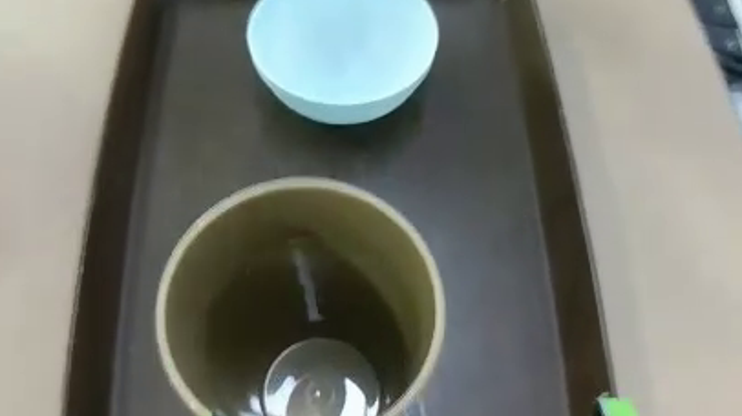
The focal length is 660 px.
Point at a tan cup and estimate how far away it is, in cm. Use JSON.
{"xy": [300, 301], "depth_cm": 30.2}
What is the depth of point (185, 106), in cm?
42.3
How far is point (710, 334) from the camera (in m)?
0.36
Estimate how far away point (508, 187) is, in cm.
40.4
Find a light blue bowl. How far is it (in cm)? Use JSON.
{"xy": [342, 37], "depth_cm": 38.5}
